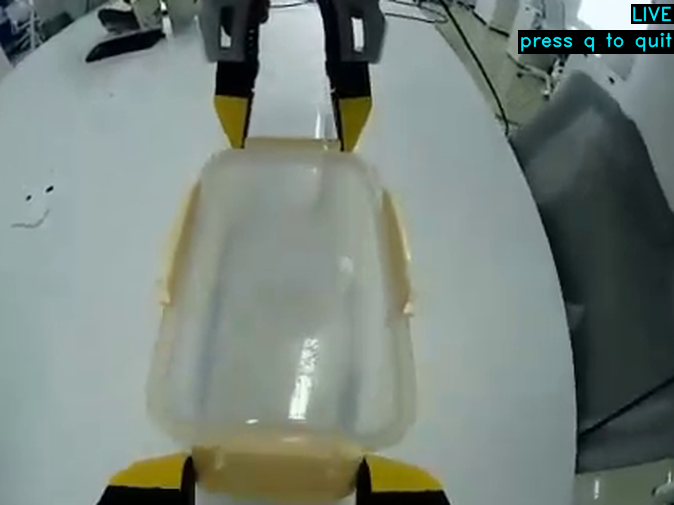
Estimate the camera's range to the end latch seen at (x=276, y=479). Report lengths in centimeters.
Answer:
9.8cm
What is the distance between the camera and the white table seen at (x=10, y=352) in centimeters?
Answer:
18.9cm
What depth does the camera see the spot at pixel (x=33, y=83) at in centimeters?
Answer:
46.6cm
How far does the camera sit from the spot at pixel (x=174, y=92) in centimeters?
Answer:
40.7cm
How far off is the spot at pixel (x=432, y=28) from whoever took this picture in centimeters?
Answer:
71.2cm
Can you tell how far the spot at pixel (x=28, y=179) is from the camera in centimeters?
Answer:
30.0cm
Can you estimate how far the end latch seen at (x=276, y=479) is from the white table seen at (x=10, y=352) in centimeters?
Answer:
28.4cm
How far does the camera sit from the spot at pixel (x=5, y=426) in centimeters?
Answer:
15.3cm
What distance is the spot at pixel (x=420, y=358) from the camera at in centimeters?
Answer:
24.5cm
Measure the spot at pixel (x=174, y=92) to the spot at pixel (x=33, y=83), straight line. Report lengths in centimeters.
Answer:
47.2cm
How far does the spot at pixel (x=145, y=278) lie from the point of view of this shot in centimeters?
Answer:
24.9cm
